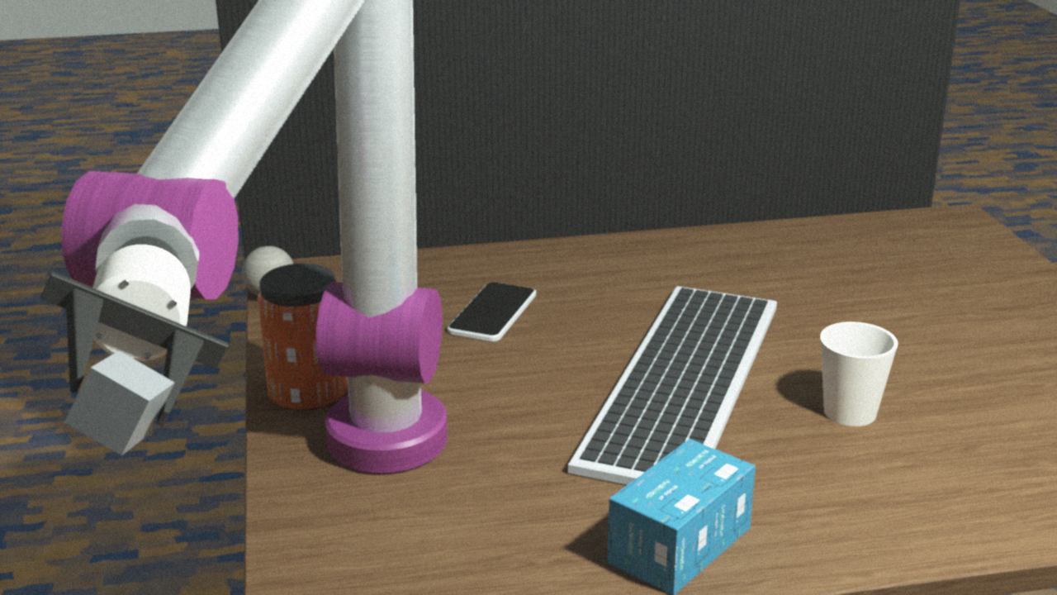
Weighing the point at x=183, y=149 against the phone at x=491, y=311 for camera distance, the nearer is the point at x=183, y=149.
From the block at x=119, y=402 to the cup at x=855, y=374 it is 3 feet.
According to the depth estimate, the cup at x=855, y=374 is 5 feet from the camera.
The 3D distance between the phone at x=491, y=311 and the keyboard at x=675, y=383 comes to 1 foot.
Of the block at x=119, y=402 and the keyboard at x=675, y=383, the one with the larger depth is the keyboard.
